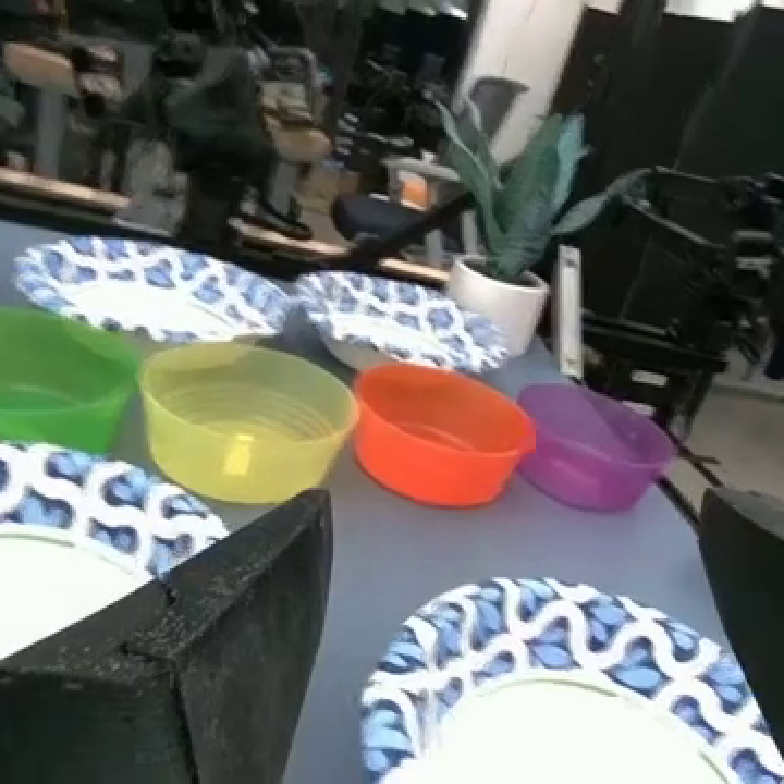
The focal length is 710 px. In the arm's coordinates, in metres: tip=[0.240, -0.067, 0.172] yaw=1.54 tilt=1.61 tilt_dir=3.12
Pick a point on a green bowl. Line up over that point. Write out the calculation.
Green bowl: at (1, 373)
Going straight down, the gripper lands: below the picture
Offset right in the picture: about -0.244 m
Offset up in the picture: about 0.291 m
Picture right, in the arm's axes = (cos(yaw), sin(yaw)) = (cos(1.54), sin(1.54)) = (0.031, 1.000)
Picture up, in the arm's axes = (-sin(yaw), cos(yaw)) = (-1.000, 0.031)
Move = offset right * picture right + offset up * picture up = -0.244 * (0.031, 1.000) + 0.291 * (-1.000, 0.031) = (-0.299, -0.235) m
Target = tip + move = (0.240, -0.067) + (-0.299, -0.235) = (-0.059, -0.302) m
Distance to move = sqrt((-0.299)^2 + (-0.235)^2) = 0.380 m
Lined up before moving (within 0.02 m)? 0.380 >= 0.02, so no
